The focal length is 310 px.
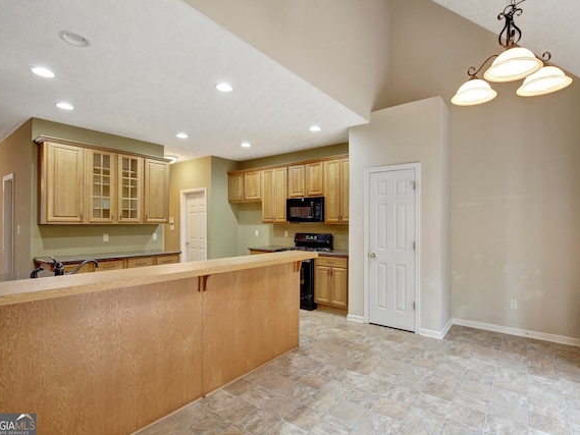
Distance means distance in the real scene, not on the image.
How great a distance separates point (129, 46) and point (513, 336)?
16.2 ft

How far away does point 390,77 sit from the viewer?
4714 mm

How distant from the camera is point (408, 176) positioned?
379cm

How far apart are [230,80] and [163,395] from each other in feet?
8.68

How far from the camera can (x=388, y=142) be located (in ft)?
13.0

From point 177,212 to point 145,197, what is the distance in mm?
2000

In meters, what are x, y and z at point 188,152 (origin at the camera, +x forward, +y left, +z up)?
(5.89, 1.94, 1.25)

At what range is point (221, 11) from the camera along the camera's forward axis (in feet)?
6.97

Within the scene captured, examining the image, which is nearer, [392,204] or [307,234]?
[392,204]

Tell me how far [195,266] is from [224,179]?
443 centimetres

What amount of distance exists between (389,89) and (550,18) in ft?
7.32

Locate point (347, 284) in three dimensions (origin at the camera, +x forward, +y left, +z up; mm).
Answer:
(4464, -843, -988)

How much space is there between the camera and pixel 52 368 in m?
1.68

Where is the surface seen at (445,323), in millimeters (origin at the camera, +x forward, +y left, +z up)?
(3821, -1981, -1344)

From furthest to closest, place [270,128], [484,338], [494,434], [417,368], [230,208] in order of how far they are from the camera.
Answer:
[230,208] → [270,128] → [484,338] → [417,368] → [494,434]

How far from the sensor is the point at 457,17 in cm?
410

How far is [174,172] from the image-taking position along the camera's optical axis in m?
6.96

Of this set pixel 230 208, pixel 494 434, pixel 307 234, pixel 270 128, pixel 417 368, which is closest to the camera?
pixel 494 434

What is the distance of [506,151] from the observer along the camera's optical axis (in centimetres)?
372

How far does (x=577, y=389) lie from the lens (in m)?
2.46

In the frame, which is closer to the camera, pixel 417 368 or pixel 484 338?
pixel 417 368

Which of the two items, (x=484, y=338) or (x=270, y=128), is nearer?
(x=484, y=338)

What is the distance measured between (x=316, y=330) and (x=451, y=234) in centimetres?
221
